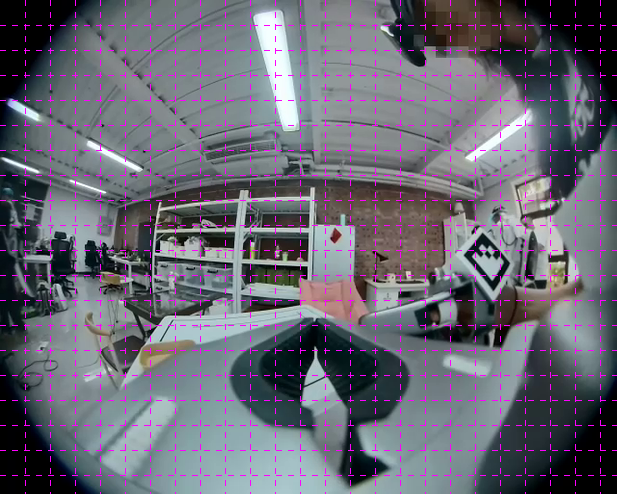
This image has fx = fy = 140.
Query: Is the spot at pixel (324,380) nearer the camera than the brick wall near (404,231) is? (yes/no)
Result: yes
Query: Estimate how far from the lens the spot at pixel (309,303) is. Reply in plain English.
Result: It's roughly 1.38 meters from the lens.
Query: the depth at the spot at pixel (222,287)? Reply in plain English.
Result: I'd say 1.82 meters.
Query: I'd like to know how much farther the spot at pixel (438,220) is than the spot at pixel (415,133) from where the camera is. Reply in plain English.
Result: My estimate is 0.83 meters.
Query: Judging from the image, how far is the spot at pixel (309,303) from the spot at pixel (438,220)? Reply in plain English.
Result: Just about 3.05 meters.
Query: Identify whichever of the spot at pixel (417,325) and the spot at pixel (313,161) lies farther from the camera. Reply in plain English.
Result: Probably the spot at pixel (313,161).
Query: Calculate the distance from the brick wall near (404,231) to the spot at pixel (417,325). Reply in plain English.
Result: About 2.87 meters.
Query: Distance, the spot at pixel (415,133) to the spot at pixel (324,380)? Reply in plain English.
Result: The distance is about 2.90 meters.
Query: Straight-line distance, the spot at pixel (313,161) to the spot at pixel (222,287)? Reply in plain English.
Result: My estimate is 2.49 meters.
